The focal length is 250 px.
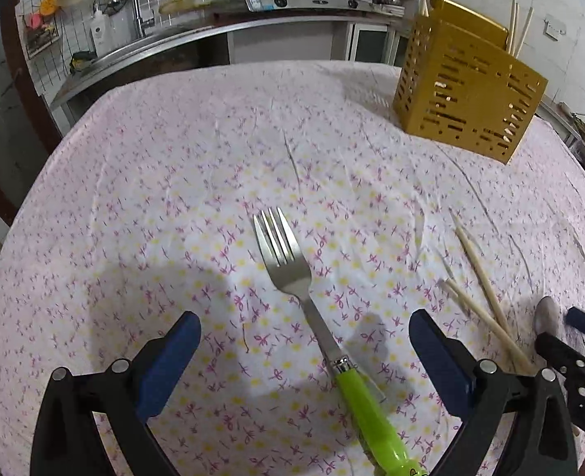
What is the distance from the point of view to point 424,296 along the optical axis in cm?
13.7

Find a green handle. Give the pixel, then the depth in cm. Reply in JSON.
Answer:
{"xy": [372, 420], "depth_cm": 9.3}

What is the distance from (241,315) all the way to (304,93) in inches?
9.93

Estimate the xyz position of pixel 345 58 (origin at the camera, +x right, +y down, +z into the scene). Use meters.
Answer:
(0.251, -0.880, 1.001)

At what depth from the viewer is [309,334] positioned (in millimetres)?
126

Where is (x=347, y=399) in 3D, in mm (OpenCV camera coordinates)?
(26, 78, 103)

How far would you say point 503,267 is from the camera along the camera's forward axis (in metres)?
0.15

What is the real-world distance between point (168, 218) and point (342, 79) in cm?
28.7

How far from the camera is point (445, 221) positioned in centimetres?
16.7

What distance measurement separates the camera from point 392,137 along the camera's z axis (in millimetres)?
222

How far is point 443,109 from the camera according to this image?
199 mm

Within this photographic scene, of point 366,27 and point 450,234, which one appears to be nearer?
point 450,234

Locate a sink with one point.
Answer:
[139, 50]

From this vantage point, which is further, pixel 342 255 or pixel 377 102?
pixel 377 102

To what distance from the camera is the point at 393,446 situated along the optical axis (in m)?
0.08

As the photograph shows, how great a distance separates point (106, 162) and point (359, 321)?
266 mm

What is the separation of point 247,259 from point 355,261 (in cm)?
6.4

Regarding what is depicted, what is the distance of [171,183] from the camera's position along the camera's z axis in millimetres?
180
